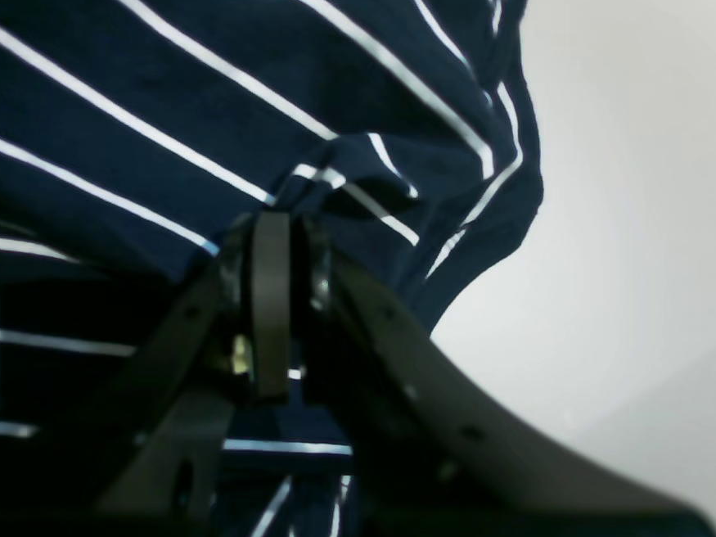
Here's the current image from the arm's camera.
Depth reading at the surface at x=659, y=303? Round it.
About 24 centimetres
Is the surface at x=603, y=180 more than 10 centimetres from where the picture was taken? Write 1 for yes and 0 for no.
1
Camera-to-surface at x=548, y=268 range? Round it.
About 21 centimetres
